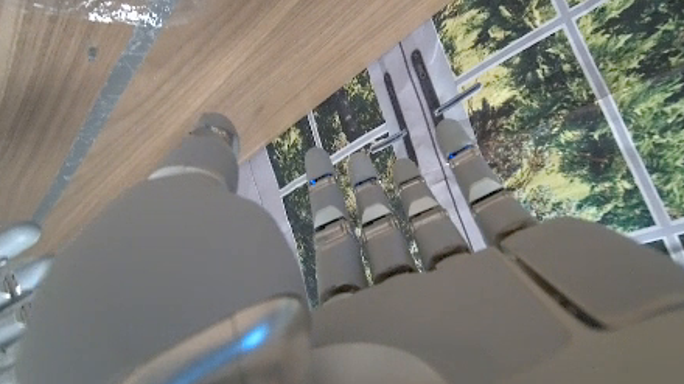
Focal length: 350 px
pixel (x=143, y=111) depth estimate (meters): 0.381
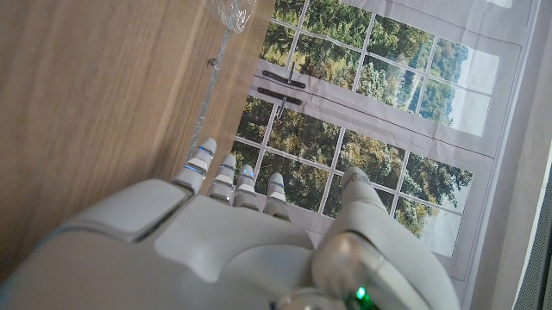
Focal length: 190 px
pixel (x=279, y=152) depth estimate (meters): 0.529
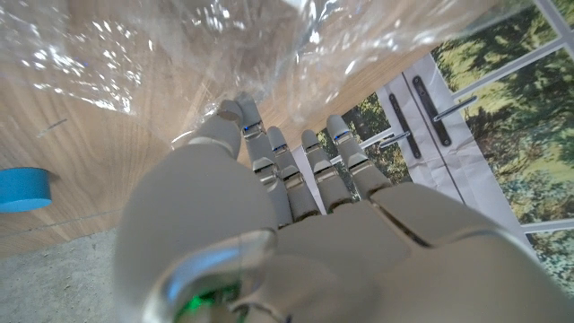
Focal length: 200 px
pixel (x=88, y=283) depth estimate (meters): 0.574
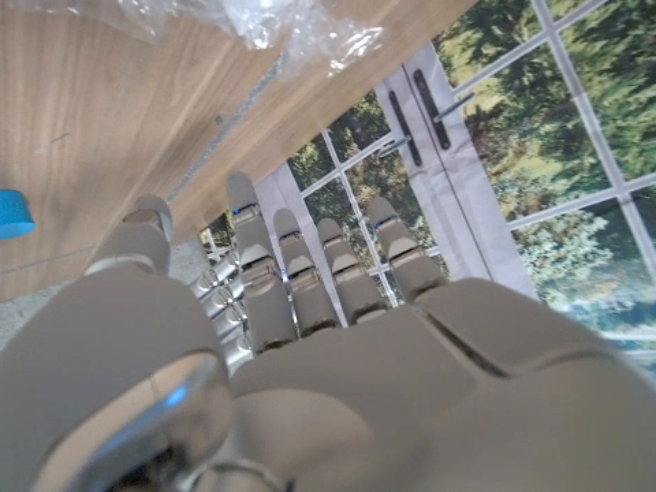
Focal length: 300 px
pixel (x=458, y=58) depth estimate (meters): 0.484
